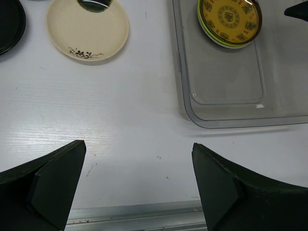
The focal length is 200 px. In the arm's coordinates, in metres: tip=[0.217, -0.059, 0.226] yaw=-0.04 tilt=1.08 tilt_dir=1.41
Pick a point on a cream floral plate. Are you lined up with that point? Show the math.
Cream floral plate: pixel (88, 30)
Spot straight below the gripper: (114, 154)
Offset right in the image ~ -0.060 m
Offset up in the image ~ 0.233 m
Image right, in the arm's axes = (cos(yaw), sin(yaw)) = (cos(-0.04), sin(-0.04)) = (0.999, -0.040)
Image up, in the arm's axes = (-sin(yaw), cos(yaw)) = (0.040, 0.999)
Move = offset right * image right + offset up * image up = -0.060 * (0.999, -0.040) + 0.233 * (0.040, 0.999) = (-0.051, 0.235) m
New position = tip + move = (0.217, -0.059) + (-0.051, 0.235) = (0.166, 0.176) m
Length of the move = sqrt((-0.051)**2 + 0.235**2) = 0.240 m
Lined up (within 0.02 m)? 0.240 >= 0.02, so no
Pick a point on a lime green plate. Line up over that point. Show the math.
Lime green plate: pixel (211, 36)
Spot straight below the gripper: (114, 154)
Offset right in the image ~ 0.189 m
Offset up in the image ~ 0.247 m
Image right, in the arm's axes = (cos(yaw), sin(yaw)) = (cos(-0.04), sin(-0.04)) = (0.999, -0.040)
Image up, in the arm's axes = (-sin(yaw), cos(yaw)) = (0.040, 0.999)
Move = offset right * image right + offset up * image up = 0.189 * (0.999, -0.040) + 0.247 * (0.040, 0.999) = (0.199, 0.239) m
New position = tip + move = (0.217, -0.059) + (0.199, 0.239) = (0.416, 0.180) m
Length of the move = sqrt(0.199**2 + 0.239**2) = 0.311 m
Lined up before the move (within 0.02 m)? 0.311 >= 0.02, so no
